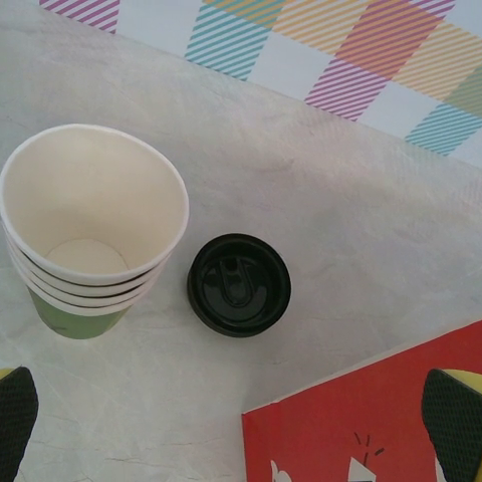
Q: In the approach direction, what's the distance between the fingertips and the lid located at (239, 288)? A rough figure will do. Answer in a sentence.
A: The fingertips would come level with the lid located at (239, 288) after a forward move of 233 mm.
Q: Is the target, the lid located at (239, 288), left or right of where the fingers are? Answer in a sentence.
A: Relative to my fingers, the lid located at (239, 288) is on my right.
